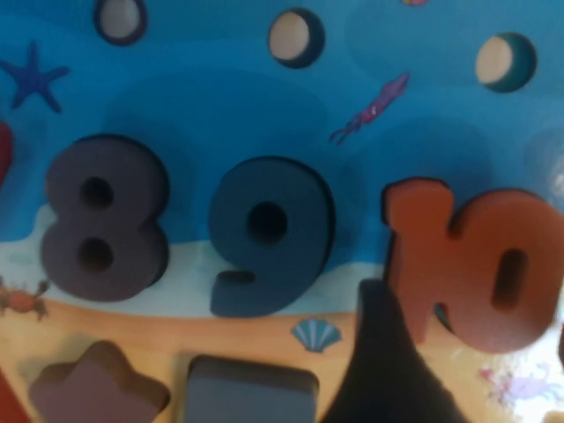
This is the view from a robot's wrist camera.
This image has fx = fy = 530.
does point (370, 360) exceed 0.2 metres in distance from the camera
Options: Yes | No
No
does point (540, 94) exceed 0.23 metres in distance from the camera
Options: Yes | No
No
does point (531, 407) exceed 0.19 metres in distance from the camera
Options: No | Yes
No
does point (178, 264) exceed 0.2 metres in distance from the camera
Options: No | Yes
No
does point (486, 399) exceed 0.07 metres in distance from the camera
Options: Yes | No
Yes
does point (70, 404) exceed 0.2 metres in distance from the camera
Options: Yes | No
No
